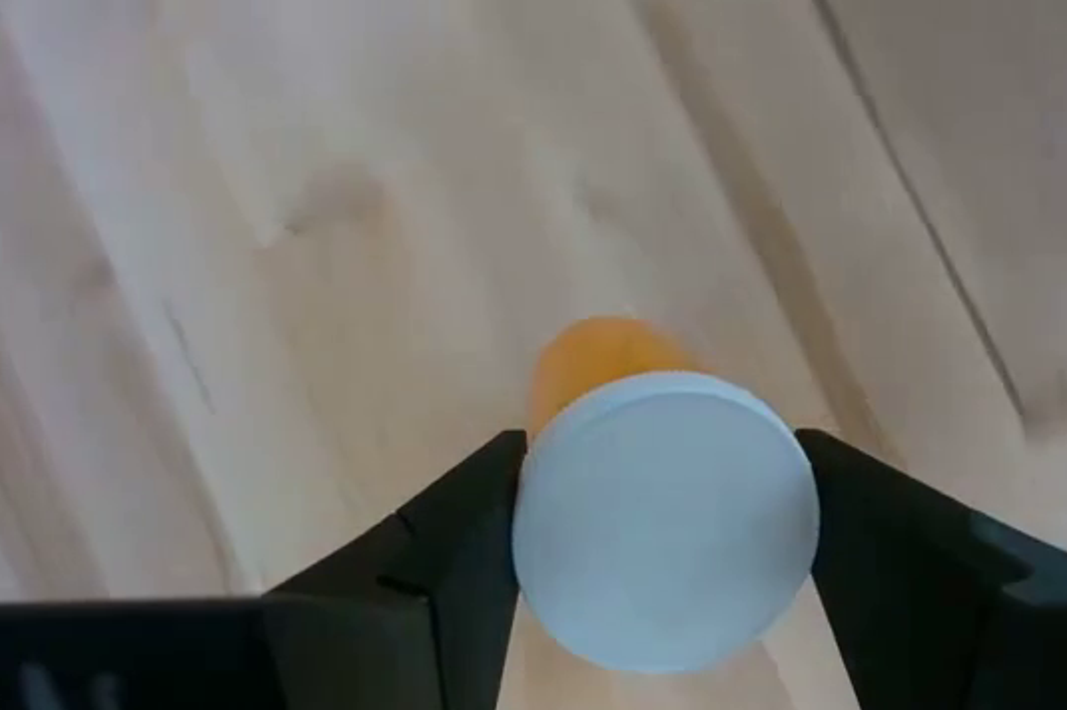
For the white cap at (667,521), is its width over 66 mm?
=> No.
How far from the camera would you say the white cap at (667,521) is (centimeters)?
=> 8.6
